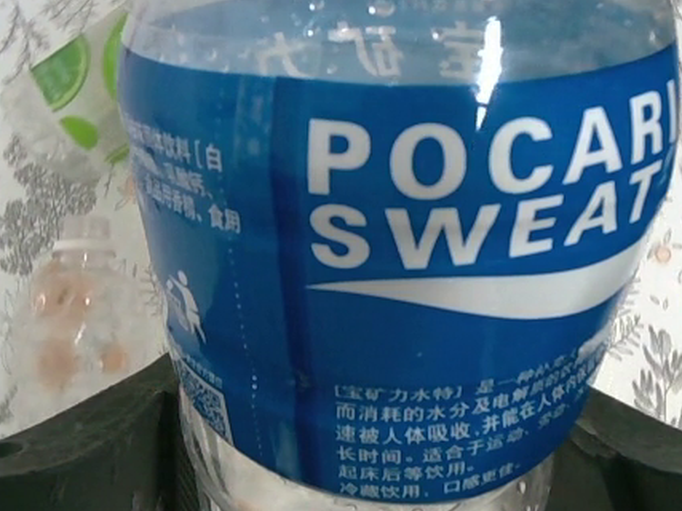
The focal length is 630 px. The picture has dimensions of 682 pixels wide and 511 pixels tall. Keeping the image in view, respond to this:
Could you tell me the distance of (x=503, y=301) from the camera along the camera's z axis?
0.177 feet

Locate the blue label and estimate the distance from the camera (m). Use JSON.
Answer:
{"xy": [408, 224], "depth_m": 0.050}

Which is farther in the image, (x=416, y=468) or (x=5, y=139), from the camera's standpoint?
(x=5, y=139)

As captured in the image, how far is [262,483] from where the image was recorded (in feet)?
0.240

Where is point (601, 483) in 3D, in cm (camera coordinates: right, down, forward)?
(2.9, 2.6, 7.0)

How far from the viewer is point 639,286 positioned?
0.322 meters

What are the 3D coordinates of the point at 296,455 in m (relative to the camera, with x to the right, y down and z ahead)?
(-0.005, 0.021, 0.065)

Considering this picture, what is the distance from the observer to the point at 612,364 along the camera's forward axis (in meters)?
0.319

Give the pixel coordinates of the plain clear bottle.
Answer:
(80,326)

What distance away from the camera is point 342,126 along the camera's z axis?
4.8 cm

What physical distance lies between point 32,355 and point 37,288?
40 millimetres

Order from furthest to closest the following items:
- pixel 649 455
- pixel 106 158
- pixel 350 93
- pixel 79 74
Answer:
pixel 106 158
pixel 79 74
pixel 649 455
pixel 350 93

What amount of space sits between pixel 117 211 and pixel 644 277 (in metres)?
0.301

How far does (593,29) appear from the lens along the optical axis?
54 mm

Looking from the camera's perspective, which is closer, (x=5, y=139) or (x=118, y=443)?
(x=118, y=443)

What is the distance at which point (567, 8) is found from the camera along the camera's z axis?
0.054m

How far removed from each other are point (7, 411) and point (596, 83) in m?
0.401

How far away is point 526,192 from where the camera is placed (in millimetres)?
50
